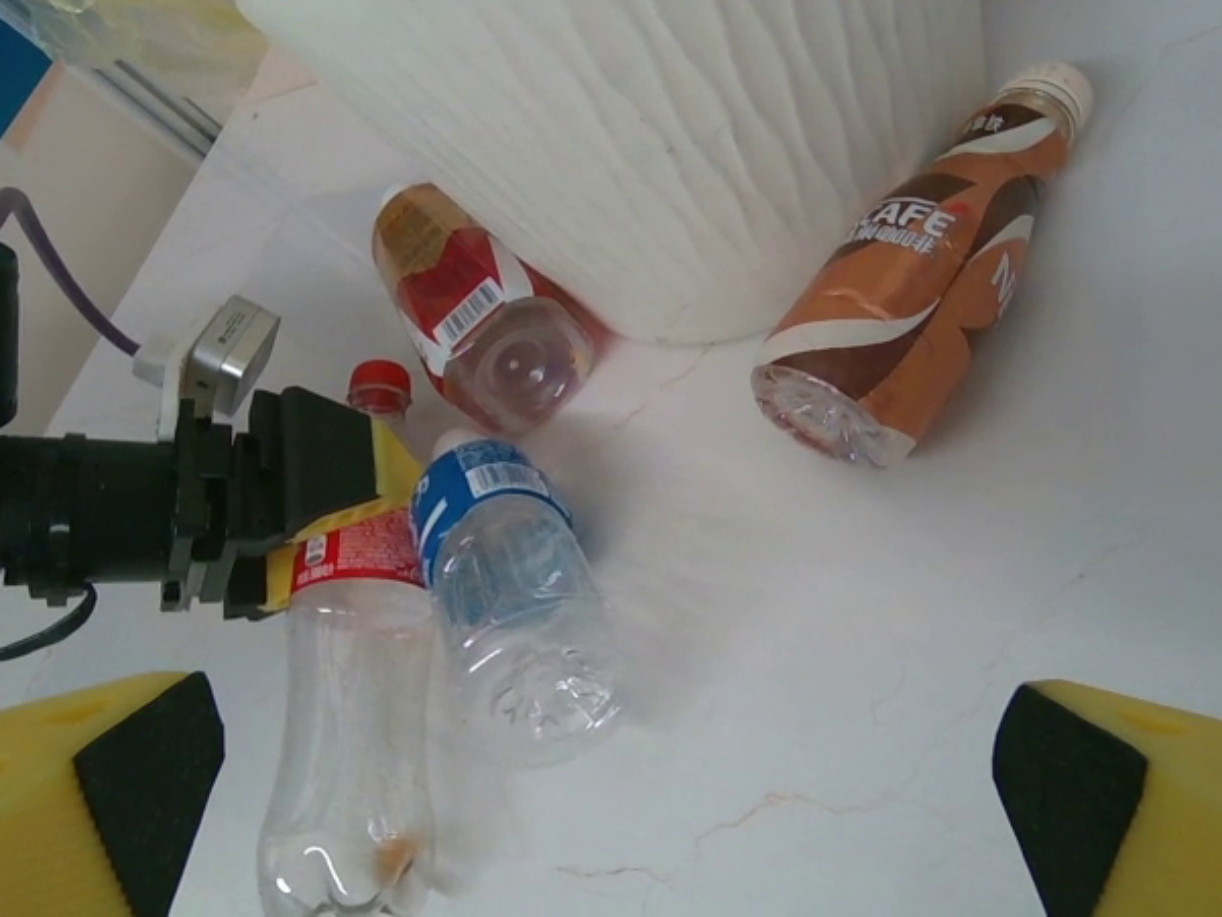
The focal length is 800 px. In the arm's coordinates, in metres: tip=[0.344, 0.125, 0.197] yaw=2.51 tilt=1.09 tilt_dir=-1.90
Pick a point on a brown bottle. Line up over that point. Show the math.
Brown bottle: pixel (905, 287)
Going straight down, the gripper lands at: (915, 833)
Error right in the picture ≈ 0.035 m
Error up in the picture ≈ 0.147 m
Picture right, in the arm's axes = (cos(yaw), sin(yaw)) = (cos(2.51), sin(2.51)) = (-0.807, 0.590)
Picture up, in the arm's axes = (-sin(yaw), cos(yaw)) = (-0.590, -0.807)
Move = error right × picture right + error up × picture up = 0.035 × (-0.807, 0.590) + 0.147 × (-0.590, -0.807) = (-0.115, -0.098) m
Target = tip + move = (0.344, 0.125) + (-0.115, -0.098) = (0.229, 0.027) m
Length of the move = √((-0.115)² + (-0.098)²) = 0.151 m
Lined up to begin with (within 0.02 m)? 0.151 ≥ 0.02, so no
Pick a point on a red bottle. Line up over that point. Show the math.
Red bottle: pixel (468, 308)
Going straight down, the gripper lands at: (915, 833)
Error right in the picture ≈ -0.134 m
Error up in the picture ≈ 0.200 m
Picture right, in the arm's axes = (cos(yaw), sin(yaw)) = (cos(2.51), sin(2.51)) = (-0.807, 0.590)
Picture up, in the arm's axes = (-sin(yaw), cos(yaw)) = (-0.590, -0.807)
Move = error right × picture right + error up × picture up = -0.134 × (-0.807, 0.590) + 0.200 × (-0.590, -0.807) = (-0.010, -0.240) m
Target = tip + move = (0.344, 0.125) + (-0.010, -0.240) = (0.334, -0.115) m
Length of the move = √((-0.010)² + (-0.240)²) = 0.240 m
Lined up to begin with (within 0.02 m)? 0.240 ≥ 0.02, so no
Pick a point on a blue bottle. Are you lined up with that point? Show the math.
Blue bottle: pixel (501, 596)
Going straight down, the gripper lands at: (915, 833)
Error right in the picture ≈ -0.109 m
Error up in the picture ≈ 0.071 m
Picture right, in the arm's axes = (cos(yaw), sin(yaw)) = (cos(2.51), sin(2.51)) = (-0.807, 0.590)
Picture up, in the arm's axes = (-sin(yaw), cos(yaw)) = (-0.590, -0.807)
Move = error right × picture right + error up × picture up = -0.109 × (-0.807, 0.590) + 0.071 × (-0.590, -0.807) = (0.046, -0.122) m
Target = tip + move = (0.344, 0.125) + (0.046, -0.122) = (0.390, 0.003) m
Length of the move = √(0.046² + (-0.122)²) = 0.130 m
Lined up (within 0.02 m)? 0.130 ≥ 0.02, so no
